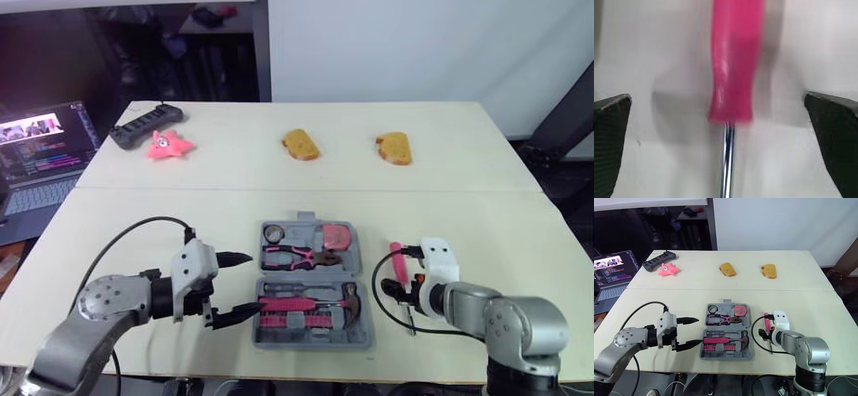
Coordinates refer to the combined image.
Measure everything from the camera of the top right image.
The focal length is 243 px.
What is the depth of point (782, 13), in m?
0.103
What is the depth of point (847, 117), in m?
0.070
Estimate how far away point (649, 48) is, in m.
0.111
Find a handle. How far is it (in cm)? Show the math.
Position in the image: (736, 44)
Edges: (712, 25), (761, 29)
Apparent size = sqrt((761 - 712)^2 + (29 - 25)^2) = 49 px
True size ≈ 1.9 cm
Distance = focal length * true size / apparent size = 243 * 1.9 / 49 = 9.4 cm
